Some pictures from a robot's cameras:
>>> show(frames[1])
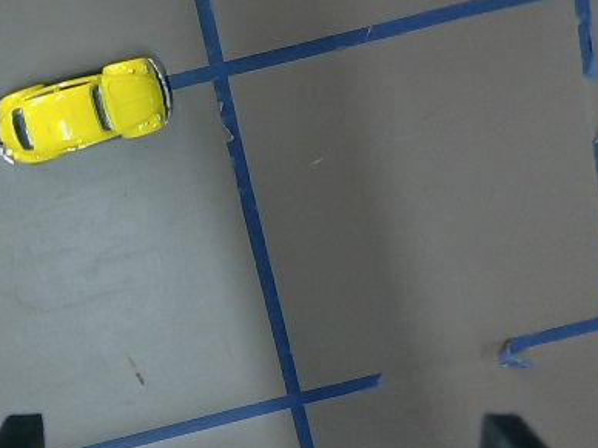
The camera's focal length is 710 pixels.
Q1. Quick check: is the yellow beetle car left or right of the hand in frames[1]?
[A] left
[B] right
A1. A

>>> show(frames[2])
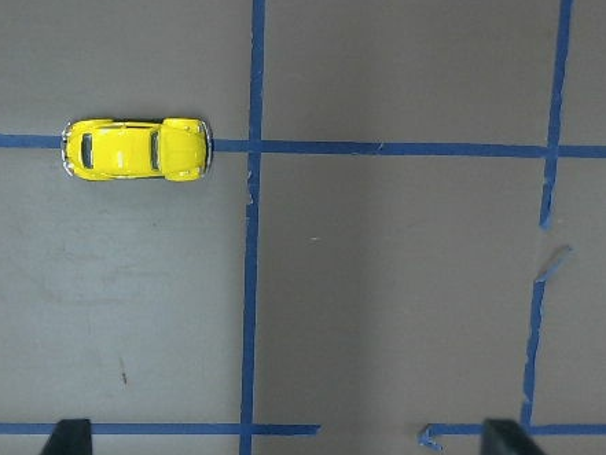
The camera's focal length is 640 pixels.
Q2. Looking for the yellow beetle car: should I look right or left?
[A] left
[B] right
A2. A

